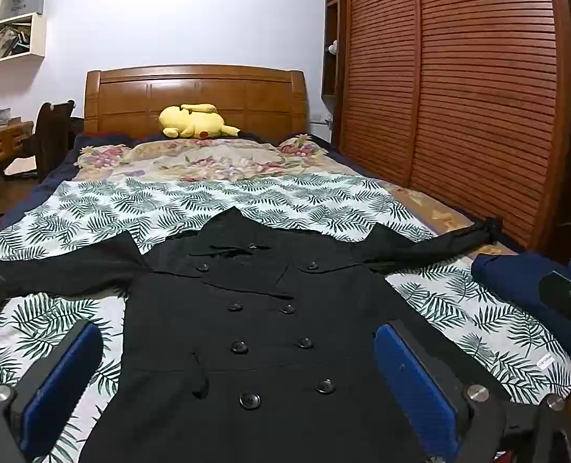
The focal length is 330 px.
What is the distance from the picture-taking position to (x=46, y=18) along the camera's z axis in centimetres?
136.4

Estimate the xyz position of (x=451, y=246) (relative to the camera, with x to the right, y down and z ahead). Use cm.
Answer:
(40.4, 3.5, 71.7)

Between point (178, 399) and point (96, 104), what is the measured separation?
199.3cm

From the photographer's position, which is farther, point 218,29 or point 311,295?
point 218,29

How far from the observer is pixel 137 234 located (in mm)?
718

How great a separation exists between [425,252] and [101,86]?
2.008 meters

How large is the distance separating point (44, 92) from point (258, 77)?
147.8cm

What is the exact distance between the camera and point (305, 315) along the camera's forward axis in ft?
1.687

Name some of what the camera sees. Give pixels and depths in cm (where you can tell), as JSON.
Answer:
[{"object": "yellow plush toy", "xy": [196, 121], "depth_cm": 174.1}, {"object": "bed", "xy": [190, 205], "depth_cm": 93.5}, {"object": "slatted wardrobe", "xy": [455, 63], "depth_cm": 96.7}, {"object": "folded navy garment", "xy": [523, 290]}, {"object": "black double-breasted coat", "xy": [253, 380], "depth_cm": 36.1}]

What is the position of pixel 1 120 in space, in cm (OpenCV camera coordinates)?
(-188.4, -76.8, 147.0)

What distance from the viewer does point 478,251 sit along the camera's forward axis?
72.9 cm

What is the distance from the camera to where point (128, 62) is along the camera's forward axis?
172.5 centimetres

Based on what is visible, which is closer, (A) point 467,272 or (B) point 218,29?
(A) point 467,272

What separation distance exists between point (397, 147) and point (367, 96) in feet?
1.311

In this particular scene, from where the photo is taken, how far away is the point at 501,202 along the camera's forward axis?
2.895 ft

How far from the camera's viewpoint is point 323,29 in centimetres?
202.9

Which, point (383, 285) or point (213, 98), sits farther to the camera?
point (213, 98)

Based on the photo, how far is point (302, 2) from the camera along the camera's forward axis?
1907 millimetres
